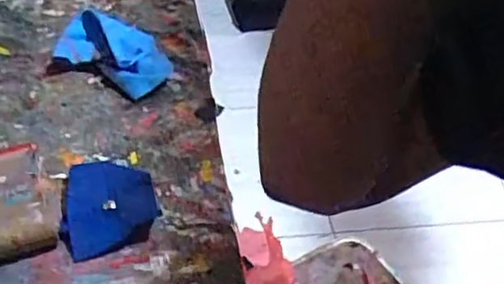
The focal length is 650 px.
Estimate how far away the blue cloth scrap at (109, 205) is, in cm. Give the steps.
Edges: (98, 160), (98, 258)
True size ≈ 7.2 cm
Size in pixels = 258 - 160 = 98 px
Distance = focal length × true size / size in pixels = 650 × 7.2 / 98 = 47.8 cm
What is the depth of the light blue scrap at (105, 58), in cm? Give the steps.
Edges: (60, 35), (171, 77)
True size ≈ 10.7 cm
Size in pixels = √((171 - 60)² + (77 - 35)²) = 119 px
Distance = focal length × true size / size in pixels = 650 × 10.7 / 119 = 58.4 cm
